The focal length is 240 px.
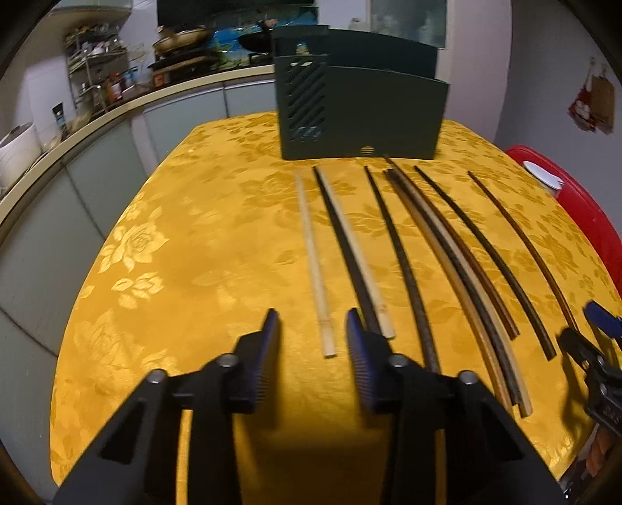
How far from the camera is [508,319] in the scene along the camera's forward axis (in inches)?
4.55

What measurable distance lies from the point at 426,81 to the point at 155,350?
35.5cm

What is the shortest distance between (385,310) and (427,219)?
0.101 meters

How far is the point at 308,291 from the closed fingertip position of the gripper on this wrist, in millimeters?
21

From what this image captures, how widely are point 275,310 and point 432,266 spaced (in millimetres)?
112

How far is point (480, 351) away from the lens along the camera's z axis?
0.360 ft

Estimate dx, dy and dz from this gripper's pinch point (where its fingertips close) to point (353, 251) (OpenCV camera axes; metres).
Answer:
(0.030, -0.039, 0.032)

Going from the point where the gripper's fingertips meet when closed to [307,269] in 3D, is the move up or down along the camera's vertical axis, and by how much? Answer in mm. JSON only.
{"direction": "up", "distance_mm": 28}

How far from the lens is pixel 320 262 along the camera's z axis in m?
0.161

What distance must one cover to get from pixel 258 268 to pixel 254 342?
71mm

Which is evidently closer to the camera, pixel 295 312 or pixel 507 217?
pixel 295 312

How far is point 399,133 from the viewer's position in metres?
0.252

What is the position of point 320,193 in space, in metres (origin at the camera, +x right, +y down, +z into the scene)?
(0.010, -0.061, 0.218)

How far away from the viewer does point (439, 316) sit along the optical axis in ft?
0.424

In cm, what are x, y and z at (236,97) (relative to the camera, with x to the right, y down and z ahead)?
(-28.4, -62.2, 74.4)

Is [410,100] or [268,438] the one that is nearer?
[268,438]

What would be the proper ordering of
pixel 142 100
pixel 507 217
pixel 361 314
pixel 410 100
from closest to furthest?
pixel 361 314 → pixel 507 217 → pixel 410 100 → pixel 142 100

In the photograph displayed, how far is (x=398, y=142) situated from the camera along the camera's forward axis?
0.262 m

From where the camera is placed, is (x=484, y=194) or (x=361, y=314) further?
(x=484, y=194)

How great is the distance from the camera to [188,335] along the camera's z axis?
124 mm

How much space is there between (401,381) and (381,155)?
27.6 centimetres

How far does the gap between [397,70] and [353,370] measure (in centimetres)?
32.6

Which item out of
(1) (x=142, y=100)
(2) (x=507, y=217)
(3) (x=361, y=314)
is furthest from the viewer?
(1) (x=142, y=100)

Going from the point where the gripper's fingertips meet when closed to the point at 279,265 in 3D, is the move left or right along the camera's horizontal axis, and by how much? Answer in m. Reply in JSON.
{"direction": "left", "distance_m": 0.020}

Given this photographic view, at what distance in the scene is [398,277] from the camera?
151mm

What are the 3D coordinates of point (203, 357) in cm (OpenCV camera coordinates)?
(-5.9, 5.5, 11.5)

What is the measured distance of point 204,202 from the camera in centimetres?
21.6
